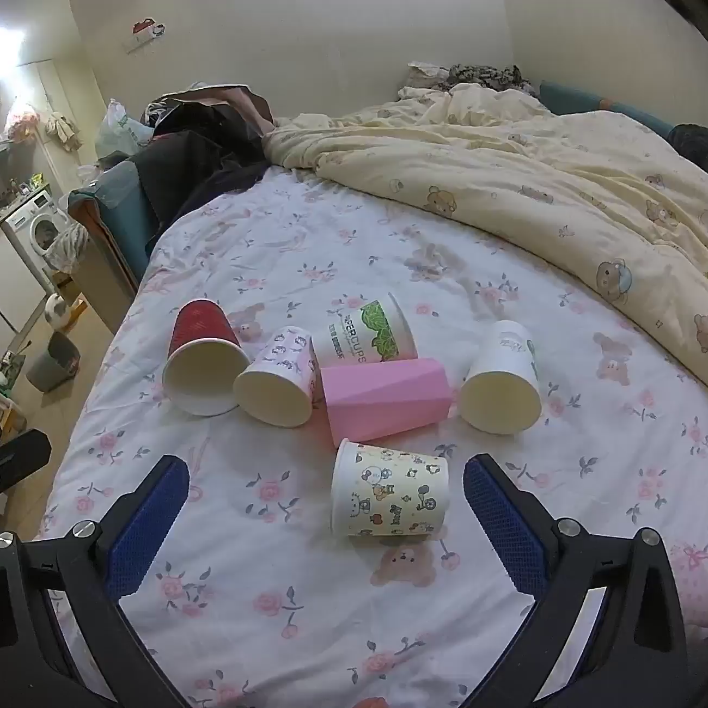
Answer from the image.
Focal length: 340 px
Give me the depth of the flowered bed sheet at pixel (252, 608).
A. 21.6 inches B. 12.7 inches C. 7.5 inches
C. 7.5 inches
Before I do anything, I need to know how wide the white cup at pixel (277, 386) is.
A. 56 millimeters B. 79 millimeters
B. 79 millimeters
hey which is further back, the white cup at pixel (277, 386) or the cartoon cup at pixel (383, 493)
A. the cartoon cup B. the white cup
B. the white cup
